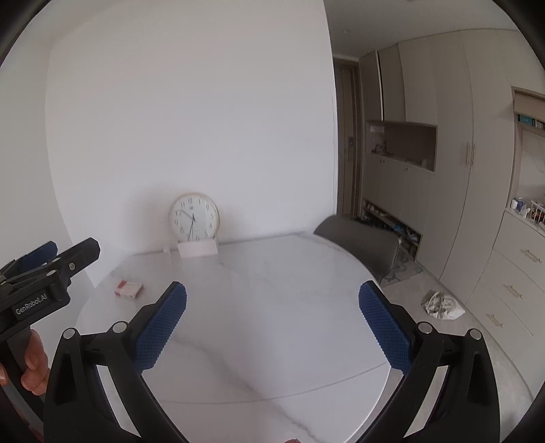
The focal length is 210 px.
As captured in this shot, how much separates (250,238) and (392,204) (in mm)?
1875

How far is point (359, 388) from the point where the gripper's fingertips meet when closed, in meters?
0.483

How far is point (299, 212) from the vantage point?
1078 mm

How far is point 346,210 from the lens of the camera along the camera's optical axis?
118.99 inches

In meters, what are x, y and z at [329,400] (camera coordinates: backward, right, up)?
(-0.352, 0.136, -0.413)

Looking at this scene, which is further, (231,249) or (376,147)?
(376,147)

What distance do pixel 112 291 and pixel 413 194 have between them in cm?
247.9

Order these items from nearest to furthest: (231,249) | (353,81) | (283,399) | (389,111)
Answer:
(283,399) → (231,249) → (389,111) → (353,81)

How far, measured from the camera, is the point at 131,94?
661mm

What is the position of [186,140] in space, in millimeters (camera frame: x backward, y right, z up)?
(-820, -374, 369)

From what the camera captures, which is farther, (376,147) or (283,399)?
(376,147)

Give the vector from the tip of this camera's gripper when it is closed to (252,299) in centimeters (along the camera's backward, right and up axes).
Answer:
(-57.2, -6.6, -22.3)

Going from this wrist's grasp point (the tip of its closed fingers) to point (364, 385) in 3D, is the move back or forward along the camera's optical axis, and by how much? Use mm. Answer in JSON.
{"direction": "forward", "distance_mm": 238}

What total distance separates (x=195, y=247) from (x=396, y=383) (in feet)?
4.641

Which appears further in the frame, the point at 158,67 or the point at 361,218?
the point at 361,218

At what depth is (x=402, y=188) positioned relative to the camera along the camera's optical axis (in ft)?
6.337

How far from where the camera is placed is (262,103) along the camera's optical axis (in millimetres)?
816

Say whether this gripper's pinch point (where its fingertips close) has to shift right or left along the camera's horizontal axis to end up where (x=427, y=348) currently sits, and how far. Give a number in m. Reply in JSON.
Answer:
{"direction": "right", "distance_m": 0.059}

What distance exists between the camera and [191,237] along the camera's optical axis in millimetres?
958

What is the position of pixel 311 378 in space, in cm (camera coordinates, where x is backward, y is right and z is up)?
(-41.6, 9.9, -38.5)

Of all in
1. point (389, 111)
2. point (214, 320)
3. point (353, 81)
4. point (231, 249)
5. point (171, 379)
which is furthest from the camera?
point (353, 81)

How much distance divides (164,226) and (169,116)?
53.5 centimetres

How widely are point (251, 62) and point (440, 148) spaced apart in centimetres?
163.4

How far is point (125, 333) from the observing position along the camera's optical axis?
0.204 ft

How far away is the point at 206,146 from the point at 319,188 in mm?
591

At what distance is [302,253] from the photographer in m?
0.941

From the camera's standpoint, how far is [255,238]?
3.564 ft
